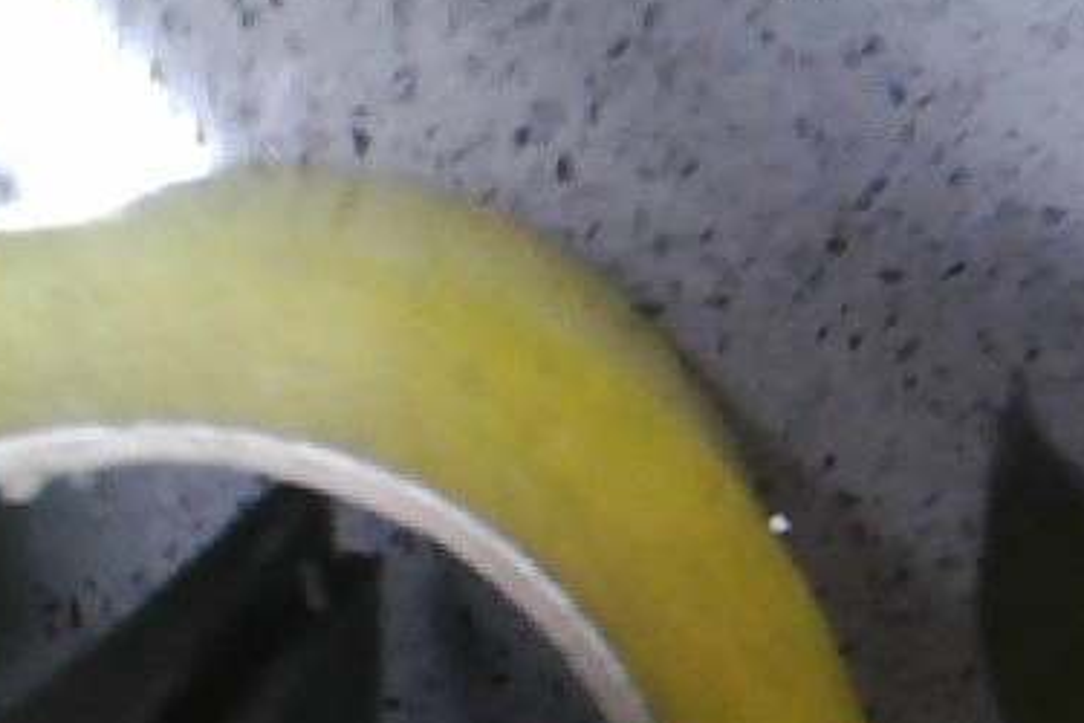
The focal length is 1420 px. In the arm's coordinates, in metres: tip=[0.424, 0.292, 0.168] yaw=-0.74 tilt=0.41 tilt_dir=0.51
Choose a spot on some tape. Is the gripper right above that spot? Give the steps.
Tape: pixel (374, 342)
Spot straight below the gripper: (680, 568)
Gap right in the picture: about -0.024 m
Gap up in the picture: about 0.020 m
Picture right, in the arm's axes = (cos(yaw), sin(yaw)) = (cos(-0.74), sin(-0.74)) = (0.738, -0.674)
Picture up, in the arm's axes = (-sin(yaw), cos(yaw)) = (0.674, 0.738)
Move = gap right * picture right + gap up * picture up = -0.024 * (0.738, -0.674) + 0.020 * (0.674, 0.738) = (-0.004, 0.031) m
Target = tip + move = (0.424, 0.292) + (-0.004, 0.031) = (0.420, 0.323) m
Distance to move = sqrt((-0.004)^2 + 0.031^2) = 0.031 m
Lined up (within 0.02 m)? 0.031 >= 0.02, so no
